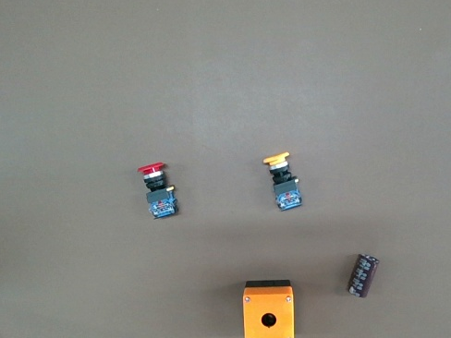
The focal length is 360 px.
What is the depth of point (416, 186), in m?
0.54
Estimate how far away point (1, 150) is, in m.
0.53
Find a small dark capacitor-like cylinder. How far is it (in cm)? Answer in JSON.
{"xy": [362, 275], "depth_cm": 54.2}
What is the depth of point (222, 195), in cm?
54.4
